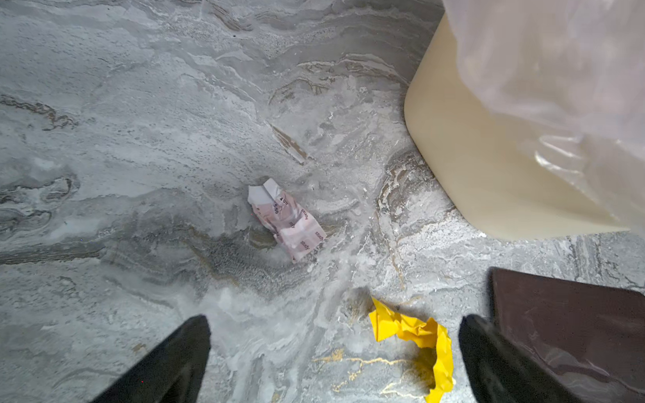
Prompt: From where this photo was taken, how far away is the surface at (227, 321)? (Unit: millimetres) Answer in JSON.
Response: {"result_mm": 219}

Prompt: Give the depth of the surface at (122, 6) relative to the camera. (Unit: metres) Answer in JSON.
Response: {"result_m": 0.286}

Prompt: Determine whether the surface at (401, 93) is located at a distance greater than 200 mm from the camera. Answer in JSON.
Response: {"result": true}

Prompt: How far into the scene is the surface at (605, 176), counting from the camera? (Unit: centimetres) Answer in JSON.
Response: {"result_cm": 8.3}

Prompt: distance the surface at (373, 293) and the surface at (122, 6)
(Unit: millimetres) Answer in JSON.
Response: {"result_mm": 382}

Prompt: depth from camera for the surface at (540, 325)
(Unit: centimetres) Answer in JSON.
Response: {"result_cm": 23.4}

